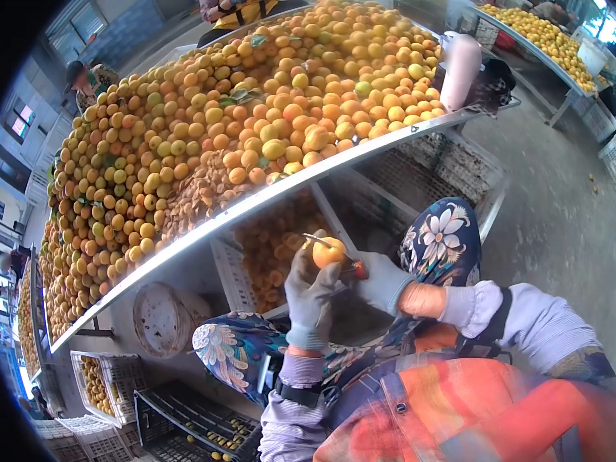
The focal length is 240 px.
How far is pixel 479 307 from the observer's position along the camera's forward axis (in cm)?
22.1

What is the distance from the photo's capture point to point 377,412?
19.7cm

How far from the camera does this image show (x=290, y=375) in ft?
0.88

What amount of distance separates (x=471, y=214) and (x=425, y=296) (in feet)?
0.63

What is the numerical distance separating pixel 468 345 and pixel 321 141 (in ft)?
1.42

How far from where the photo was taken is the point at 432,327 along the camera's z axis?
0.35 meters

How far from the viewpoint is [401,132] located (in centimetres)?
42.7

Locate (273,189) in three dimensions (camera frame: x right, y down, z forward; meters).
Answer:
(-0.065, -0.077, 0.436)

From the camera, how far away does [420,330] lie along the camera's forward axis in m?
0.35

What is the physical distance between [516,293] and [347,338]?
671 mm

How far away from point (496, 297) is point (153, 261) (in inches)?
25.08

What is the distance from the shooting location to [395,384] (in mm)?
212

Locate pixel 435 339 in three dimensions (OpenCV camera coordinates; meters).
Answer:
(0.211, 0.185, 0.327)

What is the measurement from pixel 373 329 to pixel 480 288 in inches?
22.70

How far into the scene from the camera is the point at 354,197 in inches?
33.42

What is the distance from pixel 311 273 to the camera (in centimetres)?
30.2

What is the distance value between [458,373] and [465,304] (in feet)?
0.28

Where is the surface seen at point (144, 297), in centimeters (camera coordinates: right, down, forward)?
(-62.1, 23.5, 70.5)
